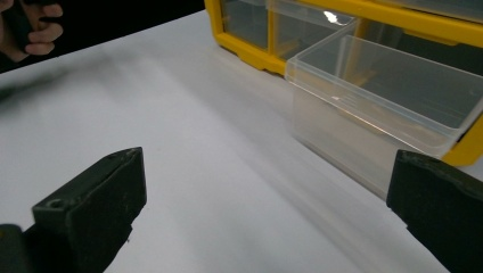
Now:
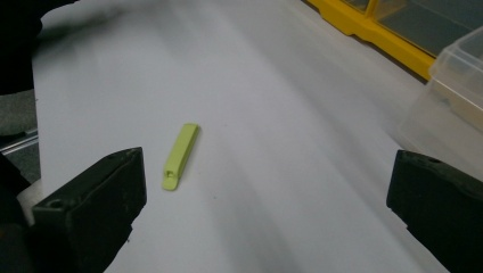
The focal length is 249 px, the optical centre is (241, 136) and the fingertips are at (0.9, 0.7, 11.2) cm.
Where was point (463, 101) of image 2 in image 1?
[314, 96]
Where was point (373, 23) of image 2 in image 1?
[275, 58]
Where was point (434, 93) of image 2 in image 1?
[298, 94]
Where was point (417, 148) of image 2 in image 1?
[312, 143]
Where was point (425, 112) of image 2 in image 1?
[302, 110]
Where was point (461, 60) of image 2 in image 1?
[304, 68]
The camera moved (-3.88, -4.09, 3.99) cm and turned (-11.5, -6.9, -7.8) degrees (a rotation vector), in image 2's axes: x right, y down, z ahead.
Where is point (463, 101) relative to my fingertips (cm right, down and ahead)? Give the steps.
In image 1: (314, 96)
Lens distortion: small
Without the rotation = (314, 96) rotated by (11.5, 6.9, 7.8) degrees = (362, 53)
Disparity in x = 362 - 463 = -101 px
Pixels from centre = 362 - 241 = 121 px
Depth = (focal length × move right - pixels from centre × move ahead) / disparity = (249 × (-3.88) - 121 × 3.99) / (-101) = (-966.12 - 482.79) / (-101) = -1448.91 / (-101) = 14.3 cm
Right of the camera ≈ 12.9 cm
Down from the camera ≈ -2.0 cm
From the fingertips = (right, down, depth) - fingertips = (12.9, -2.0, 14.3) - (0.9, 0.7, 11.2) = (12.0, -2.7, 3.1) cm
Between the fingers? no
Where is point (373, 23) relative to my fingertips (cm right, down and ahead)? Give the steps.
In image 1: (275, 58)
Lens distortion: small
Without the rotation = (275, 58) rotated by (11.5, 6.9, 7.8) degrees = (326, 4)
Disparity in x = 326 - 373 = -47 px
Pixels from centre = 326 - 241 = 85 px
Depth = (focal length × move right - pixels from centre × move ahead) / disparity = (249 × (-3.88) - 85 × 3.99) / (-47) = (-966.12 - 339.15) / (-47) = -1305.27 / (-47) = 27.8 cm
Right of the camera ≈ 15.0 cm
Down from the camera ≈ -12.8 cm
From the fingertips = (right, down, depth) - fingertips = (15.0, -12.8, 27.8) - (0.9, 0.7, 11.2) = (14.1, -13.5, 16.6) cm
Between the fingers? no
